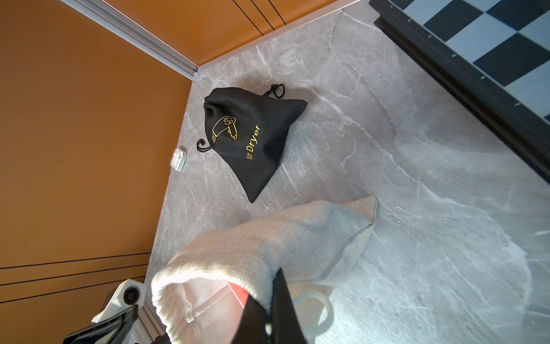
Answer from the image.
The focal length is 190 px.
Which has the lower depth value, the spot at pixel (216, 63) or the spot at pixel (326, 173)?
Looking at the spot at pixel (216, 63) and the spot at pixel (326, 173), the camera sits closer to the spot at pixel (326, 173).

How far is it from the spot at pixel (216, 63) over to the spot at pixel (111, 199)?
Straight-line distance, the spot at pixel (216, 63) to the spot at pixel (111, 199): 49.5cm.

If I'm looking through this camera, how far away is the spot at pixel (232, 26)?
The camera is separated from the spot at pixel (232, 26) by 50.2cm.

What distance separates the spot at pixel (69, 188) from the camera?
Measured from the camera, the spot at pixel (69, 188) is 50.7cm away.

